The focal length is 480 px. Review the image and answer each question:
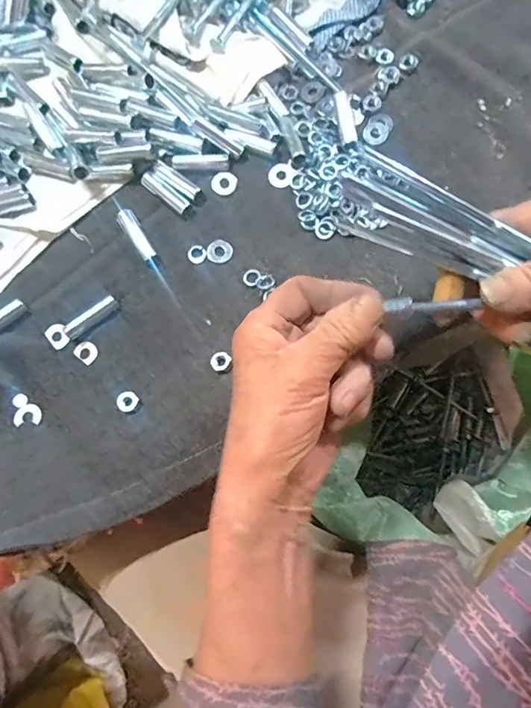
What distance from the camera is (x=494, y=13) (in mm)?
385

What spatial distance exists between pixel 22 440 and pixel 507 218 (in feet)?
1.084

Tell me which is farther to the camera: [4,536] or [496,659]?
[4,536]

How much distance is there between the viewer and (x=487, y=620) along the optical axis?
221 millimetres

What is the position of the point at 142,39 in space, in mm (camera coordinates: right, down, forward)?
(-102, -259, 392)

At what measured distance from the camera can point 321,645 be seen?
324 millimetres

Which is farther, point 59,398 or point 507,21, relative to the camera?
point 507,21

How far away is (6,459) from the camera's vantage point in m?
0.320

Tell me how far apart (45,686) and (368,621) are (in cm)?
58.6

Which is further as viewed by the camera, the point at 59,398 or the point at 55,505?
the point at 59,398

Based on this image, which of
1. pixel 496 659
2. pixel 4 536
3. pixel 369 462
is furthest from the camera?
pixel 369 462

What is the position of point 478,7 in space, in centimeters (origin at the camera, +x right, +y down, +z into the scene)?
(17.3, -28.3, 38.7)

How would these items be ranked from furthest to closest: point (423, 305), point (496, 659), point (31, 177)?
point (31, 177) → point (423, 305) → point (496, 659)

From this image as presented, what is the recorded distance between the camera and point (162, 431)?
0.319 metres

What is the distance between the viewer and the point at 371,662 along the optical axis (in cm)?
32.9

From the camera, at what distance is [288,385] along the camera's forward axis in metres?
0.224

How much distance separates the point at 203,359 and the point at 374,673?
24.4 centimetres

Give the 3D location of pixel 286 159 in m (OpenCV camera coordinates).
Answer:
(0.016, -0.150, 0.366)

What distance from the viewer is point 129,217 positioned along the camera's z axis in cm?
35.5

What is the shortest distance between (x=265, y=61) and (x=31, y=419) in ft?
1.066

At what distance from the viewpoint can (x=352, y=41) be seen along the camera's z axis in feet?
1.272

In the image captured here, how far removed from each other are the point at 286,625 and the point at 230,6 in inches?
18.23

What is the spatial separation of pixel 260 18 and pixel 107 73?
13.5 cm
